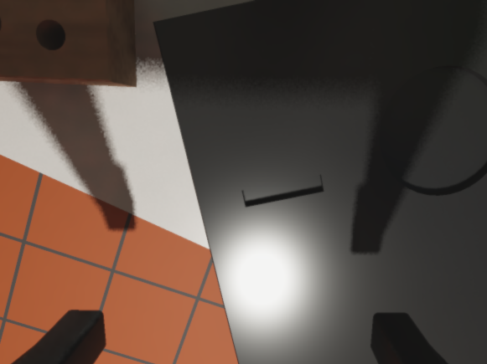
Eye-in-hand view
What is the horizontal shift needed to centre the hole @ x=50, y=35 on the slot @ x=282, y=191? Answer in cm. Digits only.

8

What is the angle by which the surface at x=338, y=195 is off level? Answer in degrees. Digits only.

0

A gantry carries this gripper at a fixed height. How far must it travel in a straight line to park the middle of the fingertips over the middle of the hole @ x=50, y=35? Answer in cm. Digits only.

9

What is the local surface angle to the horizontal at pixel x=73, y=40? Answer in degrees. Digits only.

0

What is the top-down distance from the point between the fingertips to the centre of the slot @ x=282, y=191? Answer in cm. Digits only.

4

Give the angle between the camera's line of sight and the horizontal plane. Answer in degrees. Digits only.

80

